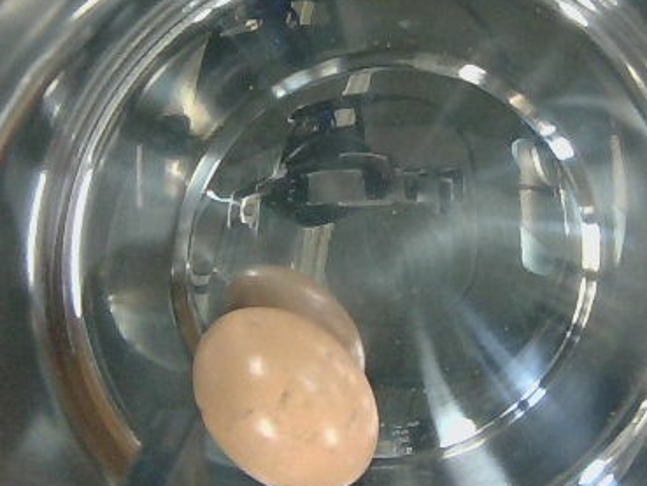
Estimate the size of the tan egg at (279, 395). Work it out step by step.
Physical size ≈ 6.3 cm
Edges: (217, 320), (352, 482)
Size in pixels = √((352 − 217)² + (482 − 320)²) = 211 px
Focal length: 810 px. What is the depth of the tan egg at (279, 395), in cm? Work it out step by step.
Distance = focal length × physical size / size in pixels = 810 × 6.3 / 211 = 24.2 cm
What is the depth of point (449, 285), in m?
0.278
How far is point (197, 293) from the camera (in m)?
0.265
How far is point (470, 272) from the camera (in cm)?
27.9
